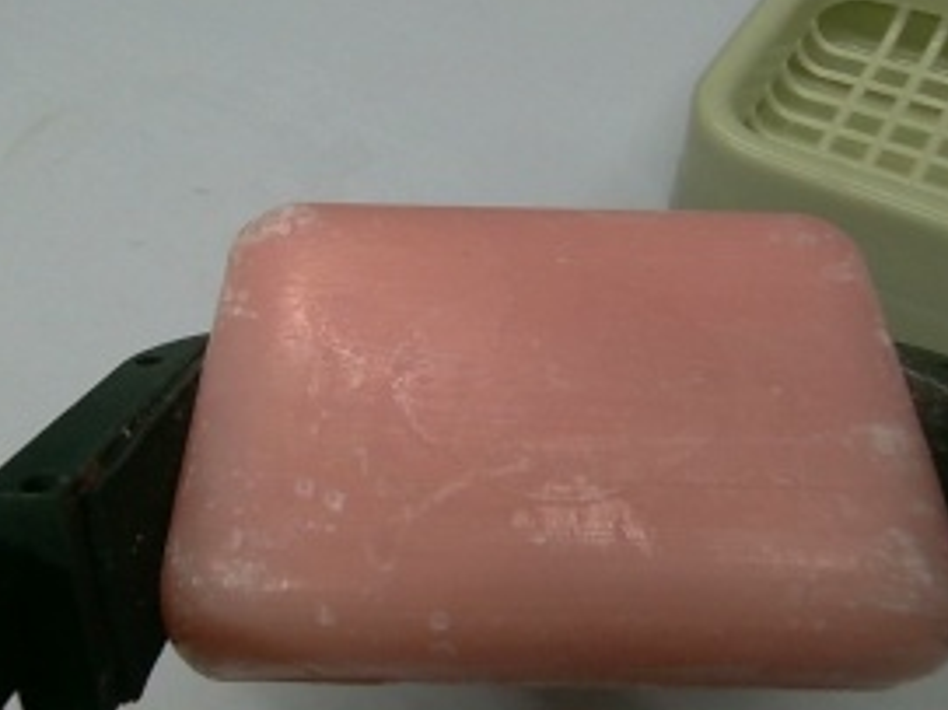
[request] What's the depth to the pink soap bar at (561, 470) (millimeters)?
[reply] Its depth is about 70 mm.
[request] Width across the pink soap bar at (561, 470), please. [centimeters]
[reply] I'd estimate 4.9 cm.
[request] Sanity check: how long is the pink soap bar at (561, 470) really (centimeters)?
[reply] That's around 7.0 cm.
